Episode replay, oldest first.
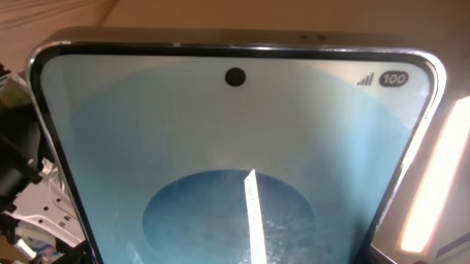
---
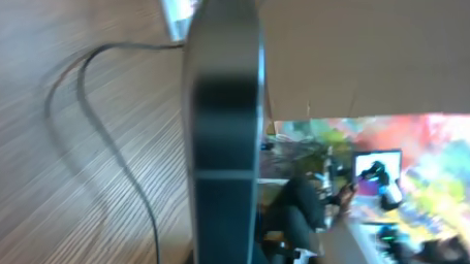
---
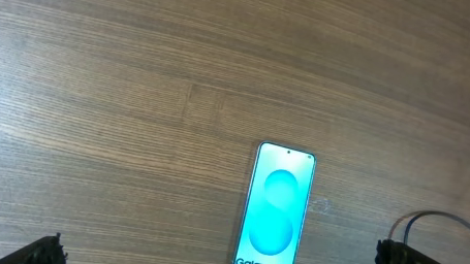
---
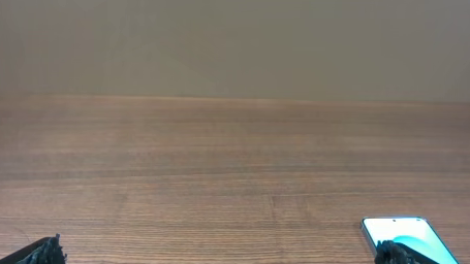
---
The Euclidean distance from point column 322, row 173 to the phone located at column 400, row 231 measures 0.119 m.
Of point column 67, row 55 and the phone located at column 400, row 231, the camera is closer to the phone located at column 400, row 231.
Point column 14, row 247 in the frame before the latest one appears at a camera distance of 0.303 m.
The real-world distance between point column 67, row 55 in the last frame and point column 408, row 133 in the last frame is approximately 0.591 m.
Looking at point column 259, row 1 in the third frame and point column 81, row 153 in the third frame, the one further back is point column 259, row 1 in the third frame.
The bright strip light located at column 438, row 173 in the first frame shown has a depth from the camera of 2.542 m.
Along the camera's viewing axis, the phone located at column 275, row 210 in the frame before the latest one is 0.370 m out.
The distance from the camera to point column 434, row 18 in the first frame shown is 0.778 m.
